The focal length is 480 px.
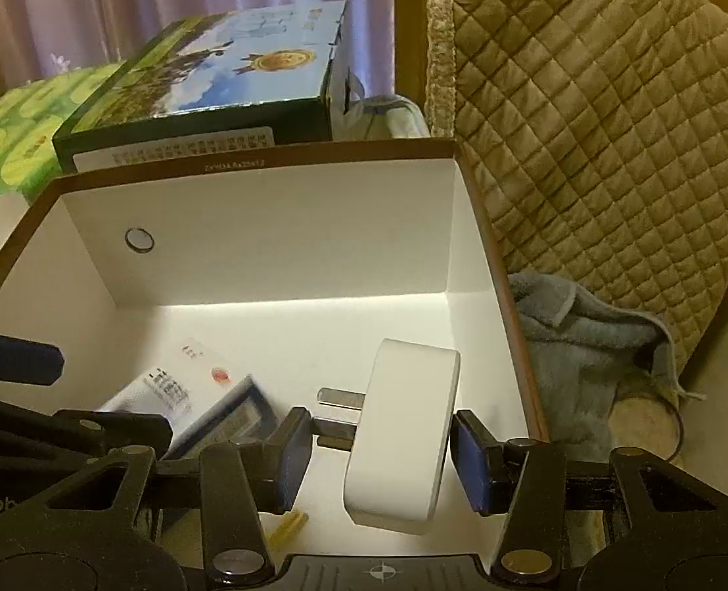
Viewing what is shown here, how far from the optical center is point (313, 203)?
27.1 cm

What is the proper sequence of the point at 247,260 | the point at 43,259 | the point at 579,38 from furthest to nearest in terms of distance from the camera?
the point at 579,38 → the point at 247,260 → the point at 43,259

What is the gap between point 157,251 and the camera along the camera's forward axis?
0.296m

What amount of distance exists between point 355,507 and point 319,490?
13.0cm

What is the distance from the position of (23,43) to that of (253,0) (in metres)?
0.865

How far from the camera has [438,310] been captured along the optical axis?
31.5cm

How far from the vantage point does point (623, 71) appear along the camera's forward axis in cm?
37.8

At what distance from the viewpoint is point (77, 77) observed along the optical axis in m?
0.460

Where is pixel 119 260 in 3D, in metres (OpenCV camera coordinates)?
(-0.164, -0.024, 0.300)

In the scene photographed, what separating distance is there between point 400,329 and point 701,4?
1.366 feet

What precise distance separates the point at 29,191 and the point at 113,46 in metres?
1.209

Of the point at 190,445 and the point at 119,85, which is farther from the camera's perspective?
the point at 119,85

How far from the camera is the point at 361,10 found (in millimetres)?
1188

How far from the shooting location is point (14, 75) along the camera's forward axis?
129.1cm

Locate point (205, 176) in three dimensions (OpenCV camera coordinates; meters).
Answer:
(-0.087, -0.066, 0.256)

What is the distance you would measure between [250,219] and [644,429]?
23.09 inches

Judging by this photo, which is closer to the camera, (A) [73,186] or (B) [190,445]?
(B) [190,445]

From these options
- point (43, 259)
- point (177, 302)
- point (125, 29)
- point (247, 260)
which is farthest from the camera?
point (125, 29)

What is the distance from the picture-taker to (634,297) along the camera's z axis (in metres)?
0.530

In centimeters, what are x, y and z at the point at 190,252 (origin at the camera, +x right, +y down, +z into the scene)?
(-10.9, -2.7, 29.6)

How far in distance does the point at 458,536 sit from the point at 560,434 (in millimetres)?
364

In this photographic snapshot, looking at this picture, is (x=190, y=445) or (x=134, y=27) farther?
(x=134, y=27)

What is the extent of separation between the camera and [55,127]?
0.369 meters
